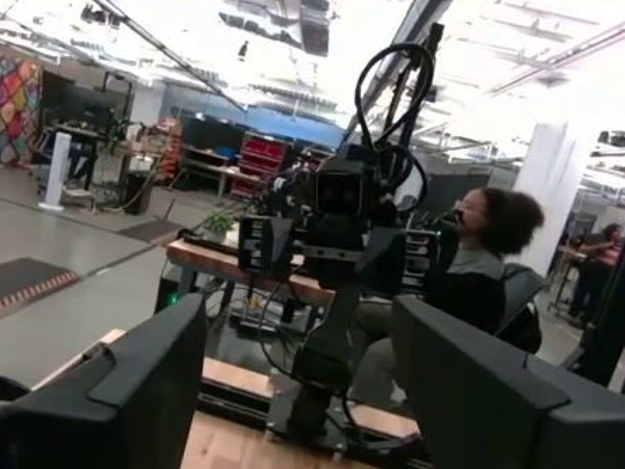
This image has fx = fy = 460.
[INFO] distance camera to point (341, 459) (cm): 70
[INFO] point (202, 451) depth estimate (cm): 62
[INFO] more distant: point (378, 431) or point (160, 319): point (378, 431)
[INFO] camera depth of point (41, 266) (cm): 346
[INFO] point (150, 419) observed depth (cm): 7
